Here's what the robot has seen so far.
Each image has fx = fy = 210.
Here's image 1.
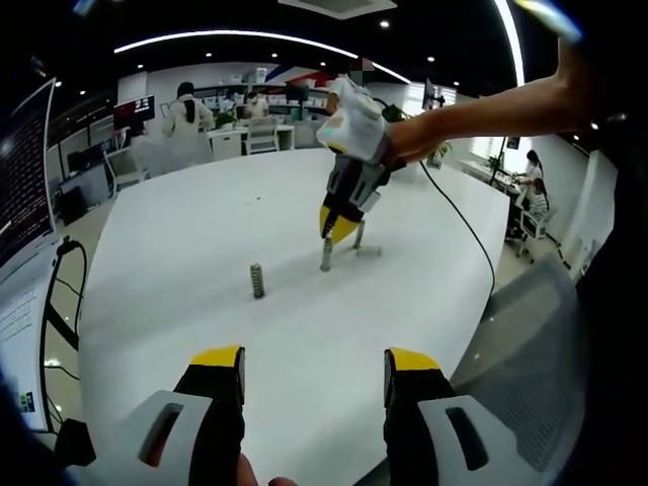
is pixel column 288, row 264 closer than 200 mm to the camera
no
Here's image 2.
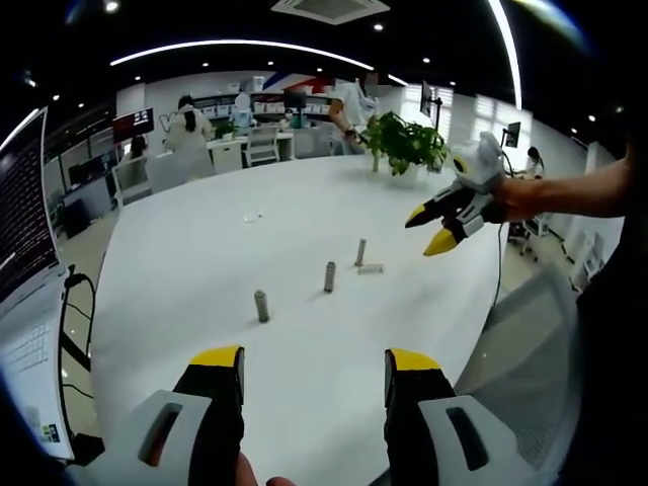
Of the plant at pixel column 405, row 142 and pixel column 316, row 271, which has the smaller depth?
pixel column 316, row 271
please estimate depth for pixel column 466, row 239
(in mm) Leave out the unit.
532
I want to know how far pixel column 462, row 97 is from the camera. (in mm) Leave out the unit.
3438
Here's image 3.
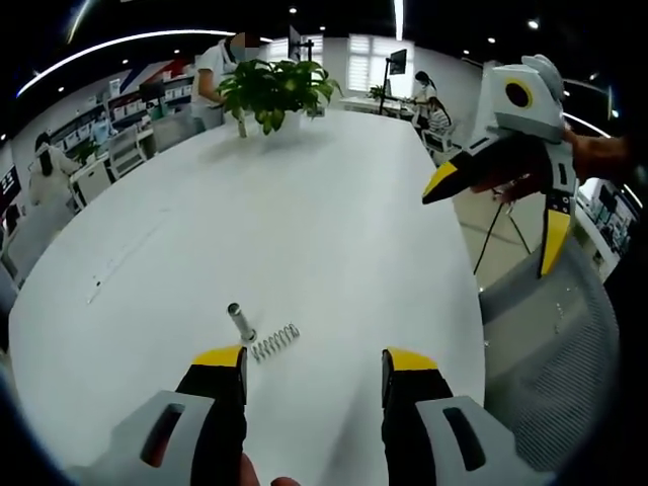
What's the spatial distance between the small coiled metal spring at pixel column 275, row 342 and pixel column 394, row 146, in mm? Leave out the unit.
789
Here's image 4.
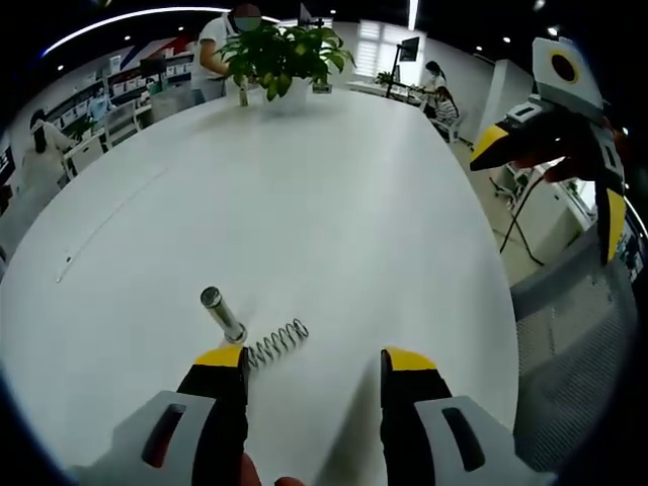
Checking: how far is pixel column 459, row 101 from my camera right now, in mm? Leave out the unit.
2879
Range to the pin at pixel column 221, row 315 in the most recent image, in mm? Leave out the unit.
106
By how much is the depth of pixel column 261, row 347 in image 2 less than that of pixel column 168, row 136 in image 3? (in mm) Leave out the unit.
1704
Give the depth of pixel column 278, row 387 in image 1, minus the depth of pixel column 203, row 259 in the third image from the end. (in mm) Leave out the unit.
-216
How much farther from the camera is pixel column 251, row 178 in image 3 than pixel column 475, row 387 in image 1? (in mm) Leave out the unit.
256
